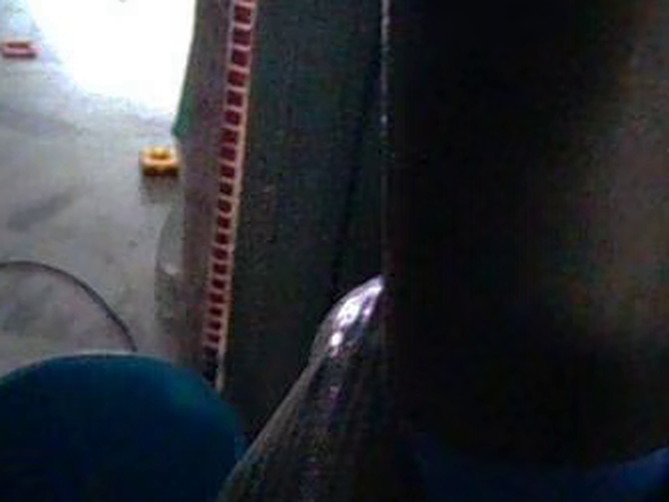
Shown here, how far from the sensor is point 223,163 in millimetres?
790

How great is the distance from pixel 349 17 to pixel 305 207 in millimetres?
201

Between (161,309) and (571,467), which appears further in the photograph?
(161,309)

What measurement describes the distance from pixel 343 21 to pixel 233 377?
432mm

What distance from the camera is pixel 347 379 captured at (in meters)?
0.07

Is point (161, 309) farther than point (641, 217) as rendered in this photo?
Yes

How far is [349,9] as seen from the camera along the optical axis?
717 millimetres

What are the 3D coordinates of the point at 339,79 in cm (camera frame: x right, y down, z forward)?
(0.6, -15.8, 75.5)

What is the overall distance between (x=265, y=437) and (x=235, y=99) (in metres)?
0.71

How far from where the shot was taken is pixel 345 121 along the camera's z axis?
781mm

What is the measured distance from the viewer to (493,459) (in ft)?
0.19

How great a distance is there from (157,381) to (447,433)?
33.15 inches

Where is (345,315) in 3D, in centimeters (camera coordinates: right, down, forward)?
(0.1, 0.6, 7.5)

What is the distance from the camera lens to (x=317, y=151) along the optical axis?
2.617ft

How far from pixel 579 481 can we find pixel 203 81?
32.19 inches

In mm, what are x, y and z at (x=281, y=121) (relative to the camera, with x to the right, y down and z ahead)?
(-48, -121, 774)

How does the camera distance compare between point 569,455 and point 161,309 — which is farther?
point 161,309

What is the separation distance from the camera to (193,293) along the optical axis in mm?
954

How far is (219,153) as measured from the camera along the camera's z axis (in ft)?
2.61

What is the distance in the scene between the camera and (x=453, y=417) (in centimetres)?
5.9

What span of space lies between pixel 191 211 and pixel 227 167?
0.17 metres
